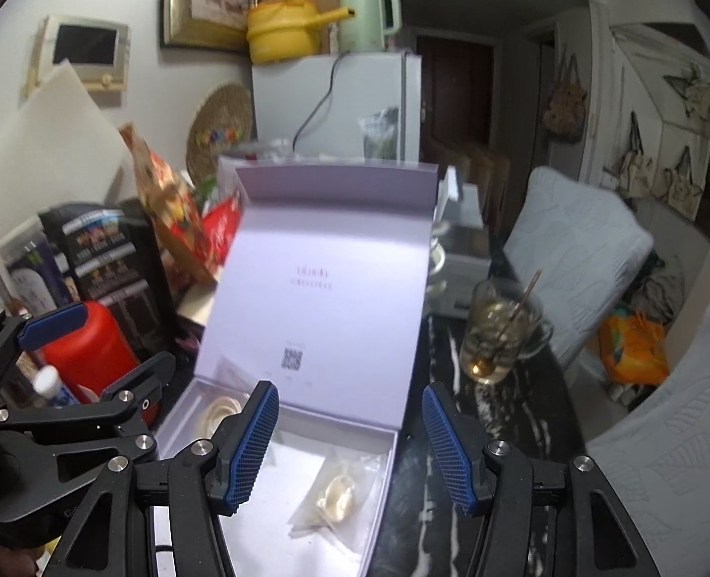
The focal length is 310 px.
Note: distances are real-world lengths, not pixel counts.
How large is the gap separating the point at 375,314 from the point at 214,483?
0.23 m

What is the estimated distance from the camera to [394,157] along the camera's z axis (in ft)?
1.95

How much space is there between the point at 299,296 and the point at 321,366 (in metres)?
0.07

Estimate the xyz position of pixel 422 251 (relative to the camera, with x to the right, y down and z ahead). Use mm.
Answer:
(66, -37, 294)

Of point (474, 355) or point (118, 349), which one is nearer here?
point (118, 349)

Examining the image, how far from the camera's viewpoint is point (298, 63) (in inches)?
27.85

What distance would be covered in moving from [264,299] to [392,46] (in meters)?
0.91

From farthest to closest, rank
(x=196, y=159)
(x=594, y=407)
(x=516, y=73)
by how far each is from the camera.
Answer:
(x=516, y=73)
(x=594, y=407)
(x=196, y=159)

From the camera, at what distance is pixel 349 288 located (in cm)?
29.3

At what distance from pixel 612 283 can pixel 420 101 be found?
0.69m

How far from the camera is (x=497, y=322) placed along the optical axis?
1.018 feet

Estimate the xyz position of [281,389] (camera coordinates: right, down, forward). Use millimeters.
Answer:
(-69, 94, 269)

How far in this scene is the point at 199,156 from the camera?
1.591 feet

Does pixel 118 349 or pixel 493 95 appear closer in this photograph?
pixel 118 349

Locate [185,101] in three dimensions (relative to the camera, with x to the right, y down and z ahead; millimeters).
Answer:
(-423, -483, 580)

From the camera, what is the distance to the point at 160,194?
264mm

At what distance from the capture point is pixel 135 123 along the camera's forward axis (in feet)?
1.45

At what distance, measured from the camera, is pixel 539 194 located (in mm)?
649

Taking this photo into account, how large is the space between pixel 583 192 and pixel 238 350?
756mm

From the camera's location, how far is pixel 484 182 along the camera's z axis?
2.901 feet

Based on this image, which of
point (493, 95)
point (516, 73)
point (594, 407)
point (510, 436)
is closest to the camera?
point (510, 436)

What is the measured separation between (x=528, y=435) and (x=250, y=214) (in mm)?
421
